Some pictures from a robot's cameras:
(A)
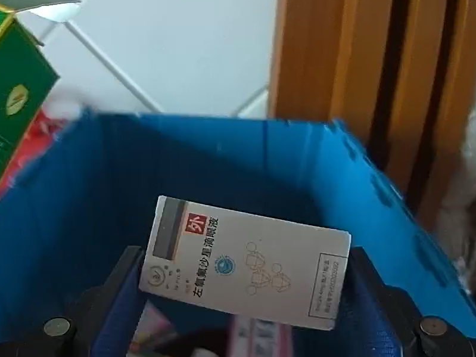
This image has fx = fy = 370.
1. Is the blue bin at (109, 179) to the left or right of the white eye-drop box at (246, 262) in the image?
Left.
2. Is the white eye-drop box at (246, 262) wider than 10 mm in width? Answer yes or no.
Yes.
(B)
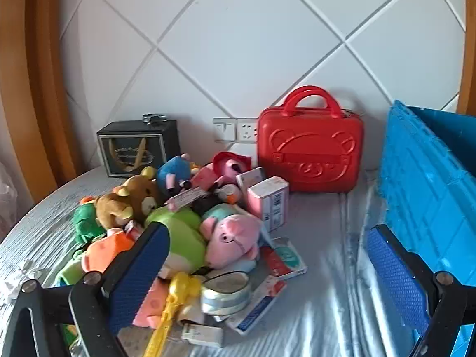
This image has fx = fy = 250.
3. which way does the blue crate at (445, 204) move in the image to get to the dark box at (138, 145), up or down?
Up.
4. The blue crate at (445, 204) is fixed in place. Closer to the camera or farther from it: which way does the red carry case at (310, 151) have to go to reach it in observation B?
Closer.
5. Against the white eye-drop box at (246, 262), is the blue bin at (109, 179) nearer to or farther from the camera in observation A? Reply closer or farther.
Farther.
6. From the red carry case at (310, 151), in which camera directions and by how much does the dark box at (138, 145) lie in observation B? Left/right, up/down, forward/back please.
528 mm to the left / 21 mm up / 78 mm forward.
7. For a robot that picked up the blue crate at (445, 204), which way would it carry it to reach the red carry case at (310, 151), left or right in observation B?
Left.
